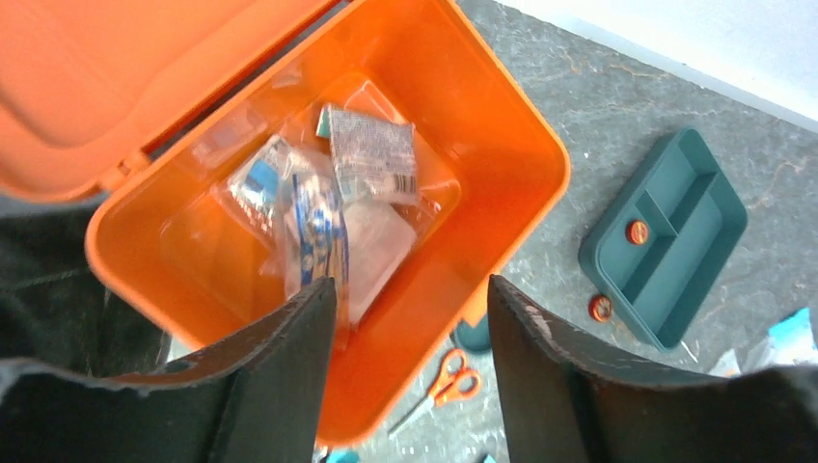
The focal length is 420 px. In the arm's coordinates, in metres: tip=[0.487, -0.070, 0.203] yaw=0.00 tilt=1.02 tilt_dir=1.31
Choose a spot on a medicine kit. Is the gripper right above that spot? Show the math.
Medicine kit: pixel (487, 116)
Where the gripper would land: (320, 275)
Gap right in the picture ≈ 0.091 m
Gap up in the picture ≈ 0.105 m
Picture right, in the arm's axes = (cos(yaw), sin(yaw)) = (cos(0.00), sin(0.00)) = (1.000, 0.000)
Picture up, in the arm's axes = (-sin(yaw), cos(yaw)) = (0.000, 1.000)
Move = gap right · picture right + gap up · picture up = 0.091 · (1.000, 0.000) + 0.105 · (0.000, 1.000) = (0.091, 0.105) m
Goal = tip + move = (0.487, -0.070) + (0.091, 0.105) = (0.578, 0.035) m
Distance to move = √(0.091² + 0.105²) = 0.139 m
Lined up (within 0.02 m)? 0.139 ≥ 0.02, so no
